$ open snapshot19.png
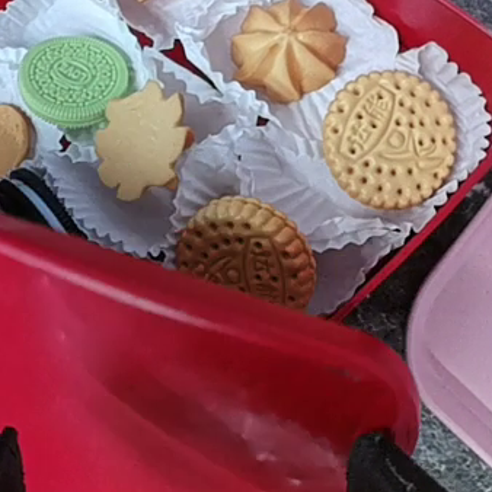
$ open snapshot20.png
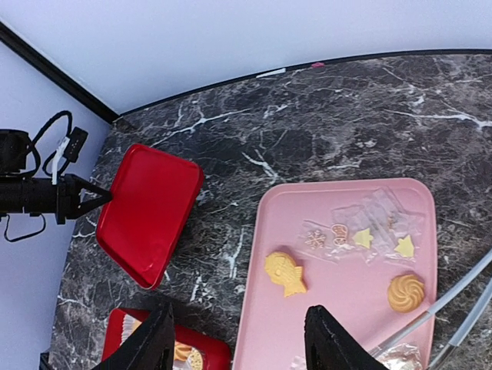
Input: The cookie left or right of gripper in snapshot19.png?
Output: right
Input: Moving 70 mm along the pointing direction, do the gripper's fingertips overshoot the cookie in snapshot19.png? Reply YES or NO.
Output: NO
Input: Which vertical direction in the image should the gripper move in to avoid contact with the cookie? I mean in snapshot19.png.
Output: down
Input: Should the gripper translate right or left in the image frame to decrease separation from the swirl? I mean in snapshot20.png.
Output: right
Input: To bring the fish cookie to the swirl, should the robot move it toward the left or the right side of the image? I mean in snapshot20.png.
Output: right
